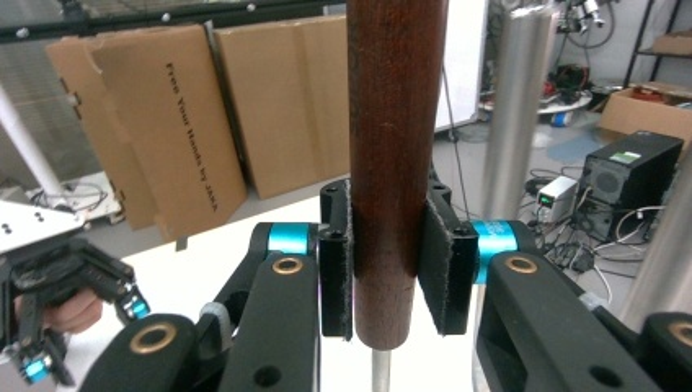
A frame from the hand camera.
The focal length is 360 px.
Is the dark brown wooden handle seen at (392, 164) at less than 0.04 m from the camera? No
Depth estimate for the surface at (583, 49), please. About 2.89 m
Depth-wise, the surface at (170, 126) or the surface at (627, 23): which comes first? The surface at (170, 126)
Is the surface at (621, 41) more in the foreground than the surface at (289, 33)? No
Along the viewing direction, how far away is the surface at (475, 69)? About 2.40 m
Tell me the distance from the viewpoint to the surface at (23, 319). About 0.29 m
Find the distance between the dark brown wooden handle seen at (392, 164) and the surface at (627, 23). About 3.50 m
